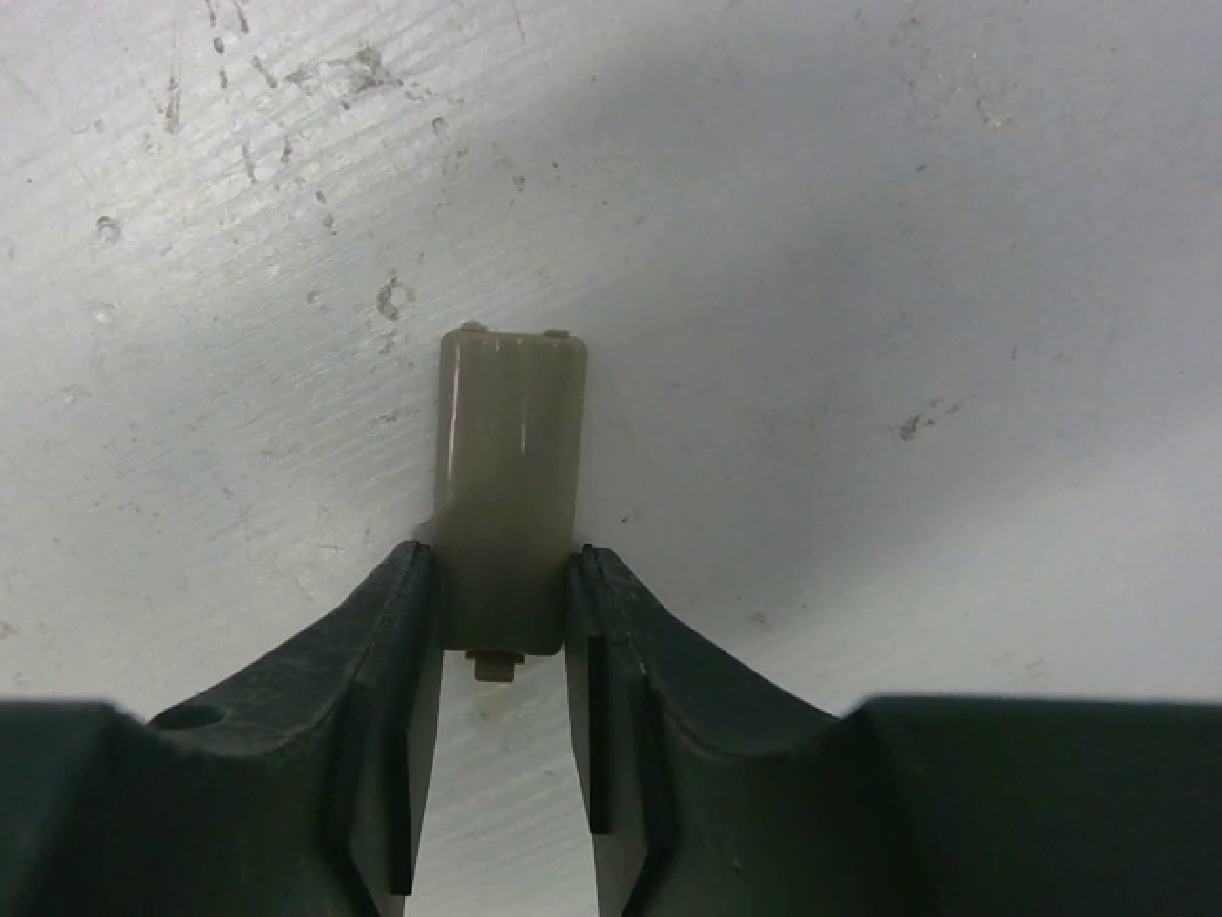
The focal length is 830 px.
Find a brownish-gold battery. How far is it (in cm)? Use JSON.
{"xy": [512, 373], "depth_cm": 13.3}
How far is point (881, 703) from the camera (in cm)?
3.5
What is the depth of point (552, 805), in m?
0.171
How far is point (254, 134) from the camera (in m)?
0.125
